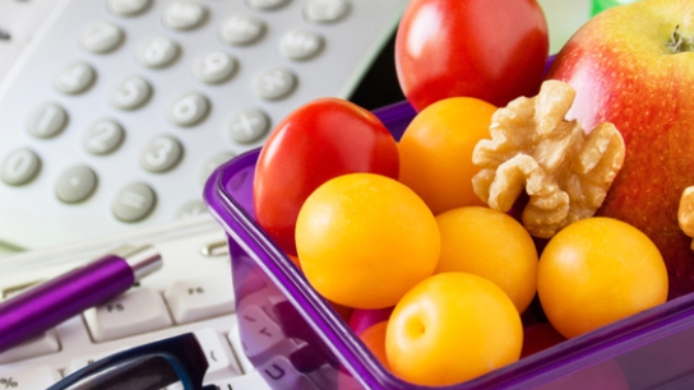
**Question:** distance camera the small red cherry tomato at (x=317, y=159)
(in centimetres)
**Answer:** 31.0

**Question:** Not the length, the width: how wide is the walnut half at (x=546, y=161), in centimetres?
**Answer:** 2.9

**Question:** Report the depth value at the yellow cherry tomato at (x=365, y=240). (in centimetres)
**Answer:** 28.8

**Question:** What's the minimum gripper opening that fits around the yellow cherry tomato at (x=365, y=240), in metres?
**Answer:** 0.026

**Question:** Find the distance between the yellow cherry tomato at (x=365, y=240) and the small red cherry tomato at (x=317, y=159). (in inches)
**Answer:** 1.1

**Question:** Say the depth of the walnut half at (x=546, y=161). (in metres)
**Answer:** 0.305

